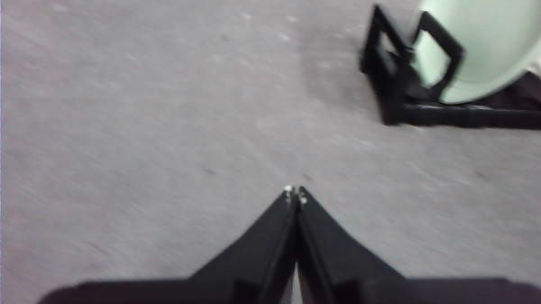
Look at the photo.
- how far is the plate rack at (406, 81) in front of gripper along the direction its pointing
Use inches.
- 9.5 in or so.
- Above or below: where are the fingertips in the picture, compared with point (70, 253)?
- The fingertips appear above point (70, 253) in the picture.
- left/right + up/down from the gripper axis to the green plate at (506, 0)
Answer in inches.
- It's 7.9 in right and 1.5 in up in the gripper's frame.
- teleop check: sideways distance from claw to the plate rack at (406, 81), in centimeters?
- Maybe 9.9 cm right.
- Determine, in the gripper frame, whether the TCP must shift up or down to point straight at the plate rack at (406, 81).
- For pointing at the plate rack at (406, 81), the required vertical shift in gripper coordinates is down.
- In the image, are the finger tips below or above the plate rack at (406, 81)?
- In the image, the finger tips are below the plate rack at (406, 81).
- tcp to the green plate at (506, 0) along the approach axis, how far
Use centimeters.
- Looks like 29.3 cm.
